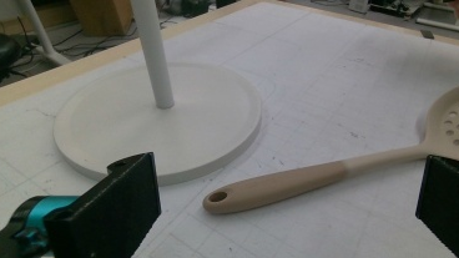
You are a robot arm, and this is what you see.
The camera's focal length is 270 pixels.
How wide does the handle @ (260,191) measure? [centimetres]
I'd estimate 1.9 cm.
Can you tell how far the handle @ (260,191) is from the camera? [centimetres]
21.0 cm, roughly.
